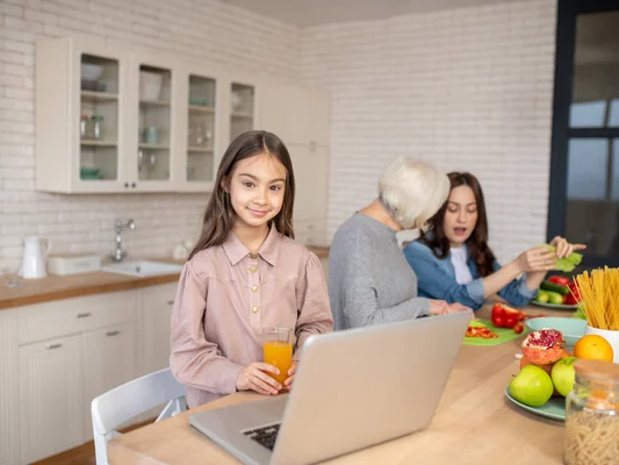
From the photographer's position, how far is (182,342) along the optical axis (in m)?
1.77

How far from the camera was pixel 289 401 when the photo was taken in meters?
1.13

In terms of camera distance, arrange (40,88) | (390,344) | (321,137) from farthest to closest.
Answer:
1. (321,137)
2. (40,88)
3. (390,344)

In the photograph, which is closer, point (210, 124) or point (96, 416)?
point (96, 416)

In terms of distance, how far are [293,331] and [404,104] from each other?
414 cm

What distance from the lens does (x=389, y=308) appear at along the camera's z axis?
94.4 inches

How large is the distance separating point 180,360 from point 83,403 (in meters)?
2.19

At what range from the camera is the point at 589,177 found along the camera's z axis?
5.08 meters

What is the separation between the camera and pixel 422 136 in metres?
5.54

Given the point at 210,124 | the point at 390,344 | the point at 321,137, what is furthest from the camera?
the point at 321,137

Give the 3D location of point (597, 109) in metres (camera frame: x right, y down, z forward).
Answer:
(2.08, -0.88, 5.01)

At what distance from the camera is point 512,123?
5.12m

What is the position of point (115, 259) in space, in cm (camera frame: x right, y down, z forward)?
(-126, 18, 449)

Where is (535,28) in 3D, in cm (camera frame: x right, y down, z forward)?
(164, -147, 502)

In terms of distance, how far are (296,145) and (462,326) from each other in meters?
4.39

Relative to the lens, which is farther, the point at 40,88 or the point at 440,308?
the point at 40,88

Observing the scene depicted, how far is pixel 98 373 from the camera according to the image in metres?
3.75

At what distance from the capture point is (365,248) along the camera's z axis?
7.84 ft

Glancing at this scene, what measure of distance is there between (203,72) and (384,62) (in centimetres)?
176

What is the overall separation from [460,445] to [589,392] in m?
0.28

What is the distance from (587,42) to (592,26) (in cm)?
12

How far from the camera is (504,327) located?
2.58 meters
